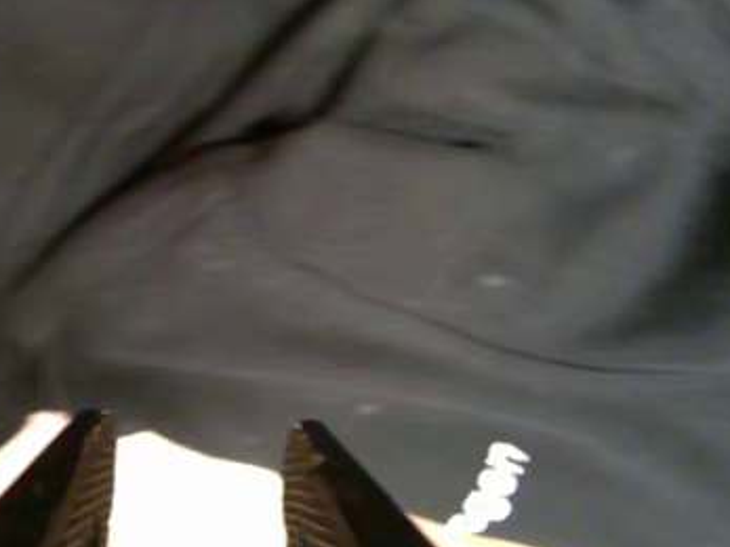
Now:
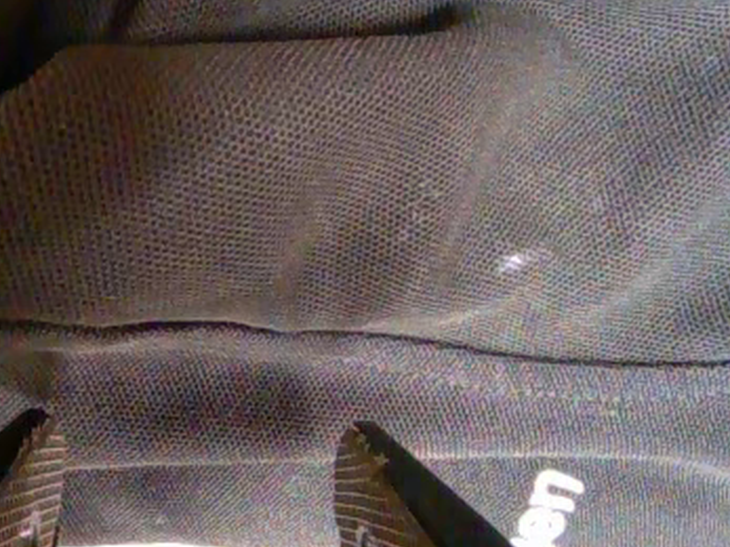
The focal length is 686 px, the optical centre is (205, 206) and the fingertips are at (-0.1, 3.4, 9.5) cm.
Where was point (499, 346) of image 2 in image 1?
[480, 334]
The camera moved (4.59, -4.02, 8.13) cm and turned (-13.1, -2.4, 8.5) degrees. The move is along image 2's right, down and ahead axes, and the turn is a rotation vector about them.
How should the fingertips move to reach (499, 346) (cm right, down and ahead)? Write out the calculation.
Match in image 1: (480, 334)
Lens distortion: small
With the camera's turn undone = (480, 334) rotated by (13.1, 2.4, -8.5) degrees = (516, 133)
Shift in y = 133 - 346 = -213 px
Pixels from centre = 133 - 206 = -73 px
Depth = (focal length × move down - pixels from centre × move ahead) / shift = (686 × (-4.02) - (-73) × 8.13) / (-213) = (-2757.72 - (-593.49)) / (-213) = -2164.23 / (-213) = 10.2 cm
Right of the camera = (x - centre x) × depth / focal length = (499 - 205) × 10.2 / 686 = 4.4 cm
Down from the camera = (y - centre y) × depth / focal length = (346 - 206) × 10.2 / 686 = 2.1 cm
Offset = (right, down, depth) - fingertips = (4.4, 2.1, 10.2) - (-0.1, 3.4, 9.5) = (4.5, -1.3, 0.7) cm
If I closed now, would that point be between the fingertips? maybe
